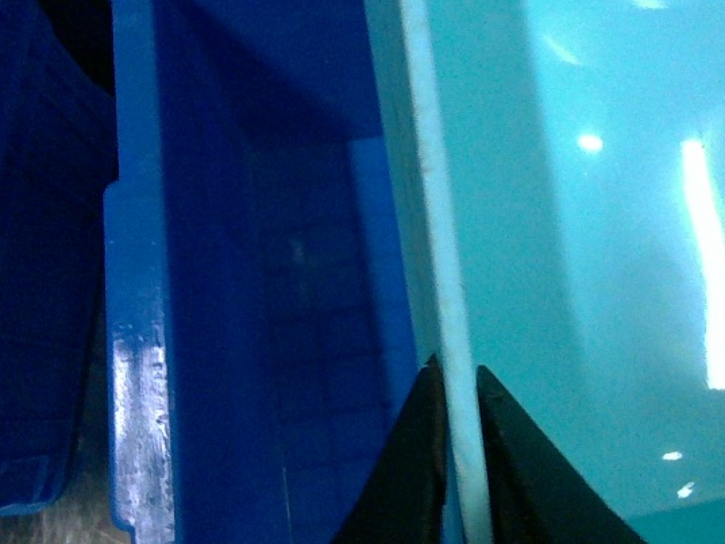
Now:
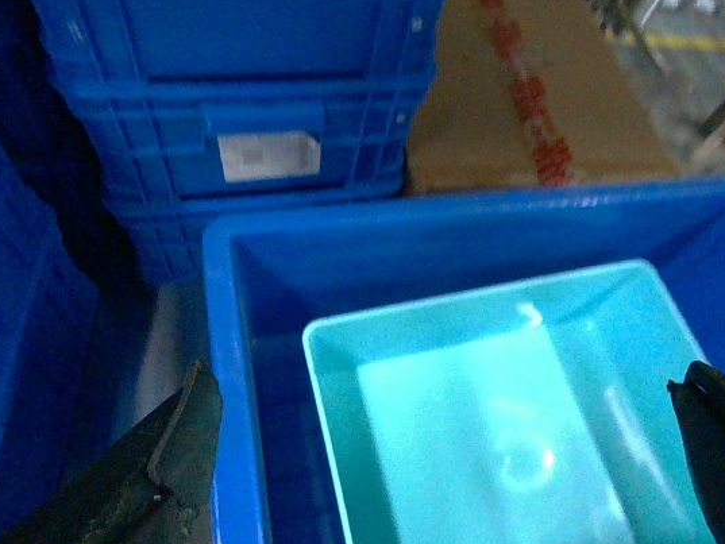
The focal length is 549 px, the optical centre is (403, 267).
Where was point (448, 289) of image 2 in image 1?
hidden
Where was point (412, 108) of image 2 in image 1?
out of view
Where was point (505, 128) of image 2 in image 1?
out of view
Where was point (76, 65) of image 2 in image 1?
out of view
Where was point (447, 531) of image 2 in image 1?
hidden
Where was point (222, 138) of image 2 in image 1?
out of view
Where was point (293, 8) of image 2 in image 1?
out of view
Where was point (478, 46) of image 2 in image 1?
out of view
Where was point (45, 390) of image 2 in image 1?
[58, 210]
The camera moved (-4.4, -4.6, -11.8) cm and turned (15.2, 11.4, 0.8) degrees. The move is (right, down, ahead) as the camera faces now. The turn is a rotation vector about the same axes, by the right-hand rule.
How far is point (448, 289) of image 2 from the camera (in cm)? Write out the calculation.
In image 1: hidden, so can't triangulate
Estimated depth ≈ 49.1 cm
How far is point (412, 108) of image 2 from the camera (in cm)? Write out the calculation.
In image 1: out of view, so can't triangulate
Estimated depth ≈ 52.8 cm
